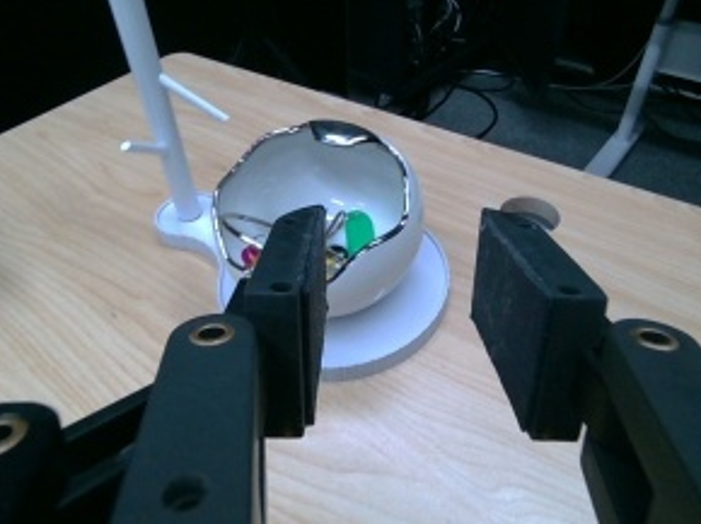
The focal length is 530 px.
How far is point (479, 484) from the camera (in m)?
0.284
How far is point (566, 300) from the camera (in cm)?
7.3
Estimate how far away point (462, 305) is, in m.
0.375
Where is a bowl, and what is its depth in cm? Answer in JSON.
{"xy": [322, 162], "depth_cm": 38.0}
